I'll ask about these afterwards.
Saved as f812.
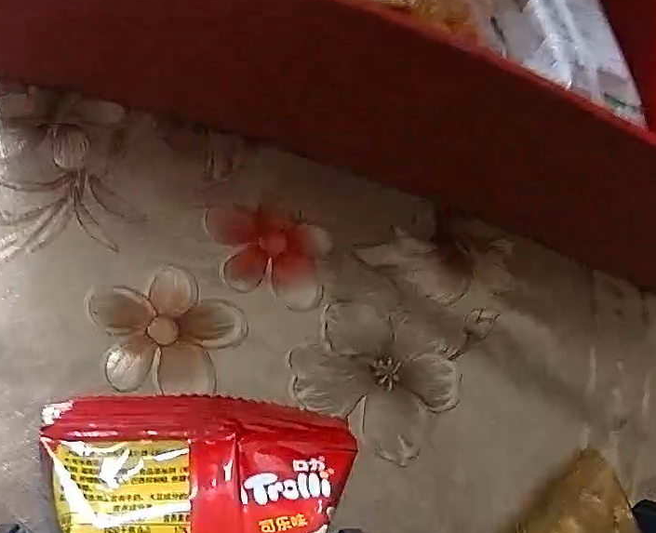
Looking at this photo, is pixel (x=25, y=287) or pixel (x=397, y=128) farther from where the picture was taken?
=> pixel (x=397, y=128)
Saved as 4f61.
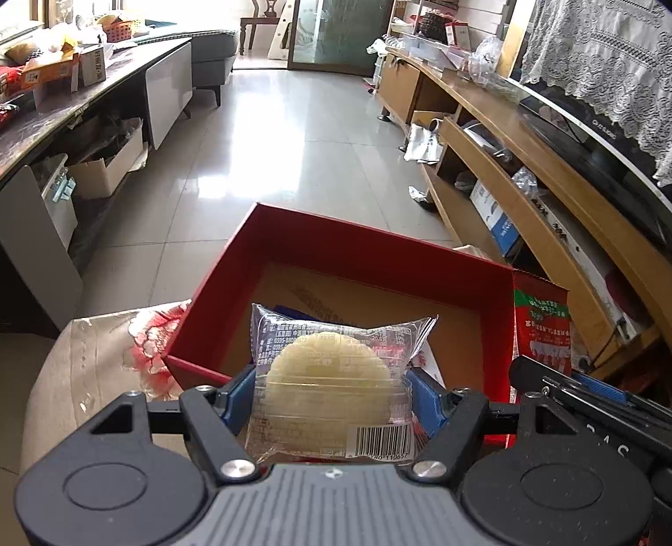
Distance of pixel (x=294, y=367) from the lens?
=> 13 centimeters
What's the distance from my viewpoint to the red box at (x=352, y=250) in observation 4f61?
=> 32 centimeters
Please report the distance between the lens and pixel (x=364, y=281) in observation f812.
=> 22 centimeters
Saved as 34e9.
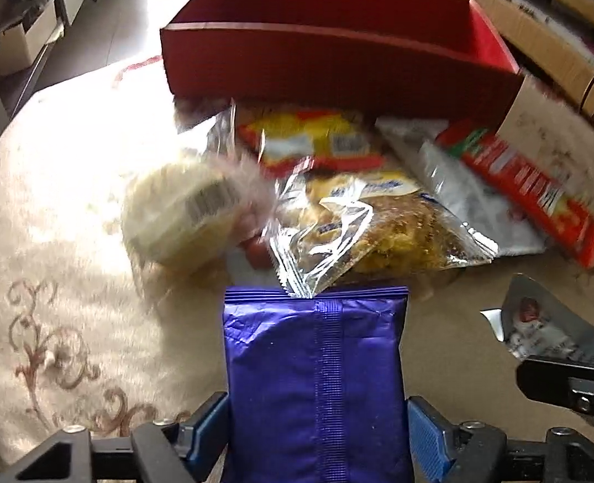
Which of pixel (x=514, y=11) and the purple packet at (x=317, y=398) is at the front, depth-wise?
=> the purple packet at (x=317, y=398)
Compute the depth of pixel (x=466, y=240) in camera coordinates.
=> 21 centimeters
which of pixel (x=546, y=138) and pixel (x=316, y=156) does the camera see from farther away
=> pixel (x=546, y=138)
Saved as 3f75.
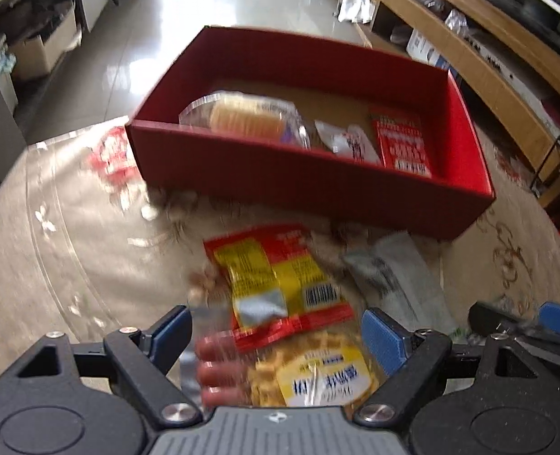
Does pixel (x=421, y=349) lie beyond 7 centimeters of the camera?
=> yes
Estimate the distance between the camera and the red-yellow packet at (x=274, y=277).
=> 22 centimeters
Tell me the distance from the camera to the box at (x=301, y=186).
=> 24 centimeters
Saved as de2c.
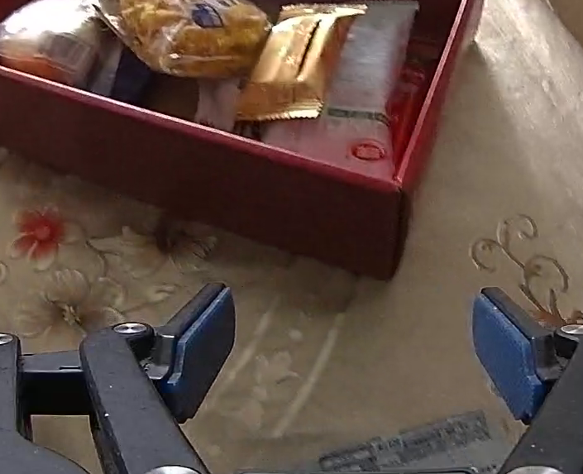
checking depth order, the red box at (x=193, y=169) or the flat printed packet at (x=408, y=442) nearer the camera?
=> the flat printed packet
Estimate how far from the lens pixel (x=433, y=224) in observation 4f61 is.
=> 92 centimeters
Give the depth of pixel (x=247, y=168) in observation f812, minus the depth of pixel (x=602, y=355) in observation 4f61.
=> -10 centimeters
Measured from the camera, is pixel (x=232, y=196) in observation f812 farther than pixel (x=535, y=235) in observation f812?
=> no
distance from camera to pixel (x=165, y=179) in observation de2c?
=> 27 centimeters
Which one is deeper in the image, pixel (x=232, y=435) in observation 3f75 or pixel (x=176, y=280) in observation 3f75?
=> pixel (x=176, y=280) in observation 3f75
